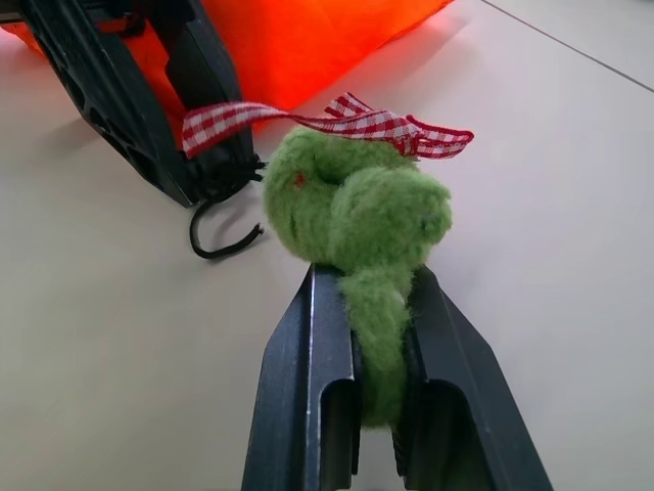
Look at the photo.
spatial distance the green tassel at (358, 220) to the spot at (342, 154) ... 1.9 cm
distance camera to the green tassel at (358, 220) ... 7.1 cm
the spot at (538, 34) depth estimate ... 24.9 cm
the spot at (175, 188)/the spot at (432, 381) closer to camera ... The spot at (432, 381)
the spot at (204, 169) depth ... 12.9 cm
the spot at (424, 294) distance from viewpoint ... 7.2 cm
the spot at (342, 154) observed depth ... 8.4 cm
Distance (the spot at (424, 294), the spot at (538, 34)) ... 25.4 cm
